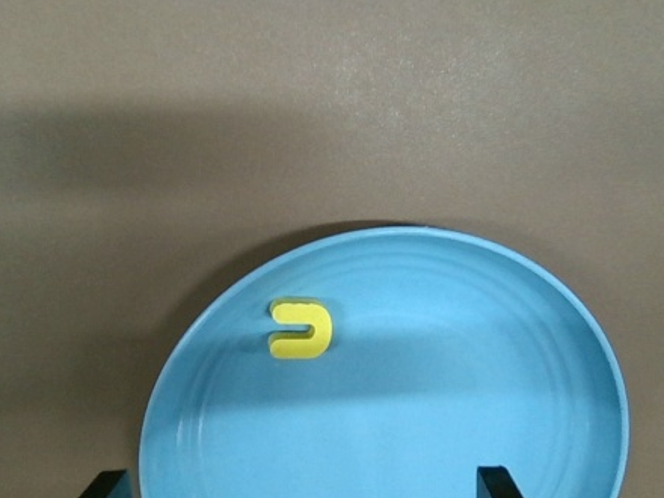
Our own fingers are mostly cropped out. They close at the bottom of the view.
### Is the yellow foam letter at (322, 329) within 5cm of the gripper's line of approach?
Yep.

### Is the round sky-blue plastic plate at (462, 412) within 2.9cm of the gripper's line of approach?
Nope.

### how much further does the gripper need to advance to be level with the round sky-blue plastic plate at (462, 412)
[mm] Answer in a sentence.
The forward offset of the round sky-blue plastic plate at (462, 412) from the gripper's fingertips along the gripper's pointing direction is 86mm.

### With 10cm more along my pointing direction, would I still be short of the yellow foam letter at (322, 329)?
Nope.

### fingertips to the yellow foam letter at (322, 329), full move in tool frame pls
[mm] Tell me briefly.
You'd move 3mm to the right, 26mm up and 69mm forward.

